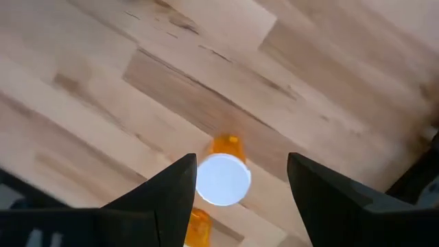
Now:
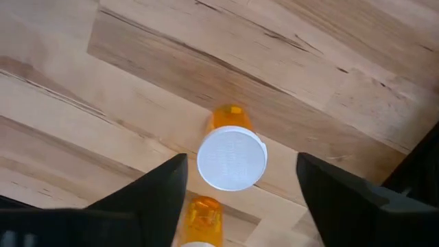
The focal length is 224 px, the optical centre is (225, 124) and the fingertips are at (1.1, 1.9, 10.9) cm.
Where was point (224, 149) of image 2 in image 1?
[218, 171]
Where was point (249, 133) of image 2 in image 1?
[238, 161]
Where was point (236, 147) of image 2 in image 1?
[227, 172]
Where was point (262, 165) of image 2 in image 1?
[245, 188]
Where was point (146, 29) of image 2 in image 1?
[171, 68]
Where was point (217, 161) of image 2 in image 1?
[211, 180]
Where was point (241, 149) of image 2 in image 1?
[231, 174]
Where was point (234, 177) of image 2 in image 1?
[223, 195]
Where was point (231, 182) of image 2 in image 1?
[219, 198]
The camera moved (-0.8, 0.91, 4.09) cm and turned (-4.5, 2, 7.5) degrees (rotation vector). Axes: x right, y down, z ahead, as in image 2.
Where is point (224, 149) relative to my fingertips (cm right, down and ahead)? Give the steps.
Match in image 1: (218, 171)
Lens distortion: small
Without the rotation = (218, 171) rotated by (4.5, -2, -7.5) degrees = (215, 154)
Parallax in x = 215 - 224 = -9 px, too small to triangulate
Depth by eye ≈ 14.0 cm
Right of the camera = (x - centre x) · depth / focal length = (224 - 225) · 14.0 / 224 = -0.1 cm
Down from the camera = (y - centre y) · depth / focal length = (149 - 124) · 14.0 / 224 = 1.6 cm
From the fingertips = (right, down, depth) - fingertips = (-0.1, 1.6, 14.0) - (1.1, 1.9, 10.9) = (-1.2, -0.3, 3.1) cm
Between the fingers? no
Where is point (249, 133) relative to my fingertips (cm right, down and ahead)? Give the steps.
Match in image 1: (238, 161)
Lens distortion: small
Without the rotation = (238, 161) rotated by (4.5, -2, -7.5) degrees = (234, 142)
Parallax in x = 234 - 249 = -15 px
Pixels from centre = 234 - 225 = 9 px
Depth = (focal length · move right - pixels from centre · move ahead) / parallax = (224 · (-0.8) - 9 · 4.09) / (-15) = (-179.2 - 36.81) / (-15) = -216.01 / (-15) = 14.4 cm
Right of the camera = (x - centre x) · depth / focal length = (249 - 225) · 14.4 / 224 = 1.5 cm
Down from the camera = (y - centre y) · depth / focal length = (133 - 124) · 14.4 / 224 = 0.6 cm
From the fingertips = (right, down, depth) - fingertips = (1.5, 0.6, 14.4) - (1.1, 1.9, 10.9) = (0.4, -1.3, 3.5) cm
Between the fingers? no
